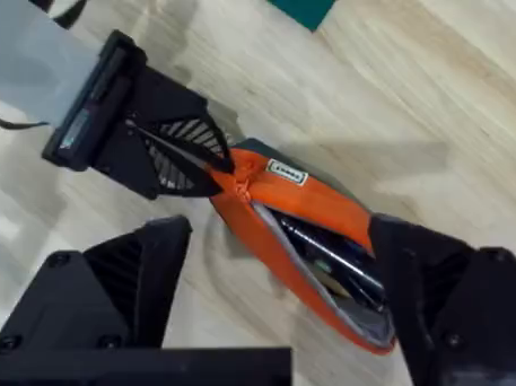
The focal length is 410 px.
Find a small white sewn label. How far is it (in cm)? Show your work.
Pixel: (278, 168)
Edge pixels: (267, 163), (306, 180)
Apparent span = √((306 - 267)² + (180 - 163)²) = 43 px
Physical span ≈ 3.7 cm
Depth = focal length × physical span / apparent span = 410 × 3.7 / 43 = 35.3 cm
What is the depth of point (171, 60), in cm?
41.3
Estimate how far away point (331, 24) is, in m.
0.406
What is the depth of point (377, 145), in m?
0.410
